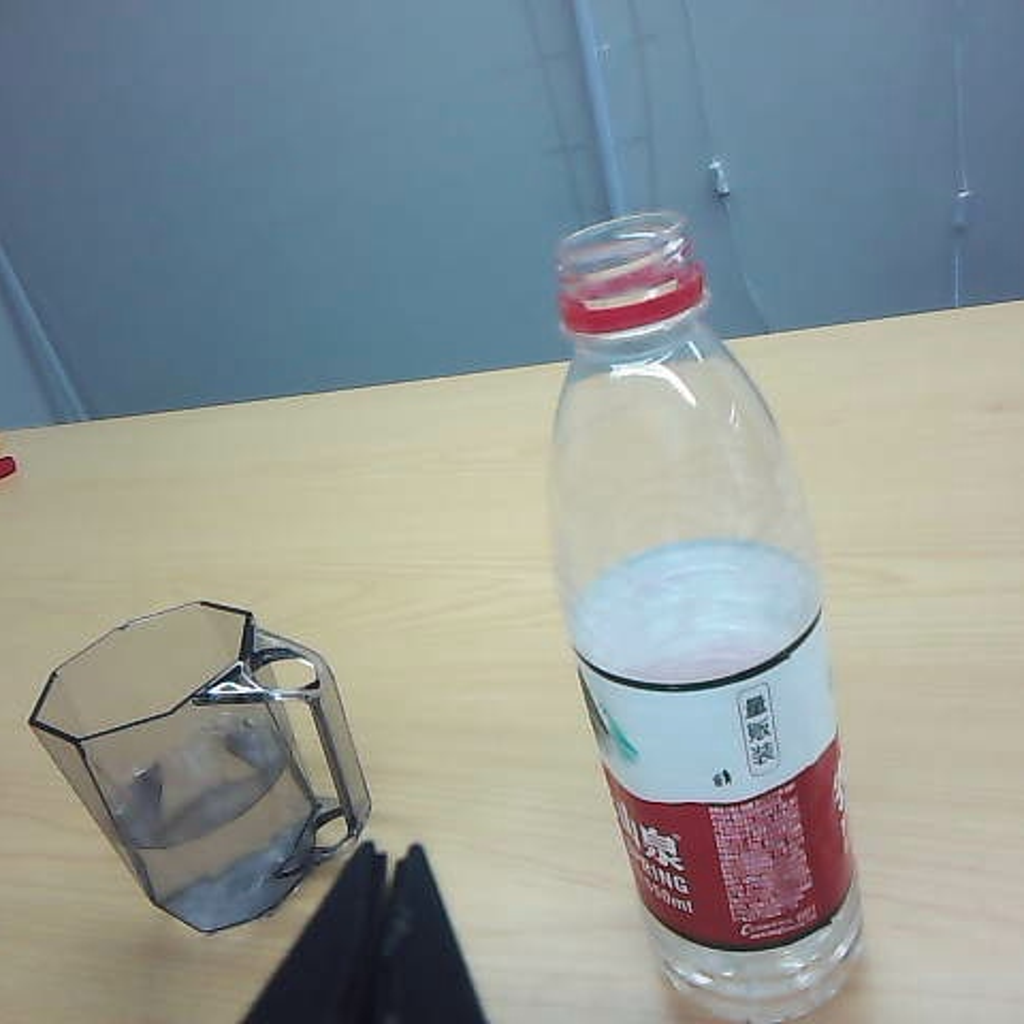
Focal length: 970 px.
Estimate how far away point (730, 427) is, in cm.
21.4
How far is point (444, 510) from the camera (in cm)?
65.2
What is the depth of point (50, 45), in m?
2.060
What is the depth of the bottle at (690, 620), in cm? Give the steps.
Physical size ≈ 6.1 cm
Edge pixels: (573, 642), (821, 596)
Apparent size = √((821 - 573)² + (642 - 596)²) = 252 px
Depth = focal length · physical size / apparent size = 970 · 6.1 / 252 = 23.5 cm
